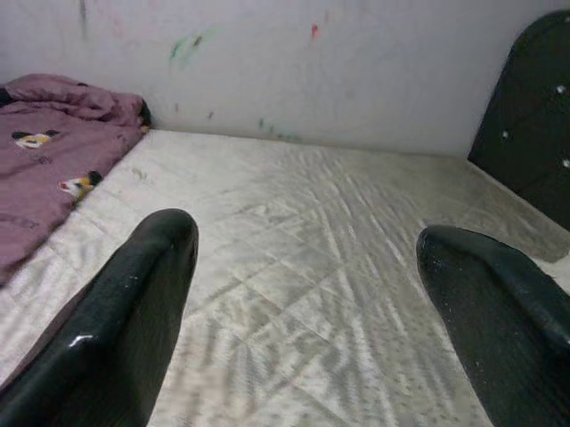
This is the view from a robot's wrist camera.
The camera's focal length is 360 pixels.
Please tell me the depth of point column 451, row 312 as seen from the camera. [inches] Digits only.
3
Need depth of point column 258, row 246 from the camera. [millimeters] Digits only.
759
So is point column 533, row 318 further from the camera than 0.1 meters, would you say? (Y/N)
N
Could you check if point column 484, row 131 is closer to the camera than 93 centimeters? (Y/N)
N
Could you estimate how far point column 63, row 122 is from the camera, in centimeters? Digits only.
111
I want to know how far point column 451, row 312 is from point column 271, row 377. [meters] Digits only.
0.47
